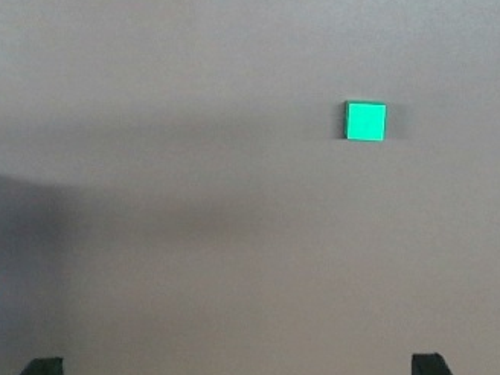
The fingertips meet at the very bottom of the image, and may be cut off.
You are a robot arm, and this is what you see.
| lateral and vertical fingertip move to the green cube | right 10 cm, then up 5 cm |
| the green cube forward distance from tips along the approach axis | 42 cm |
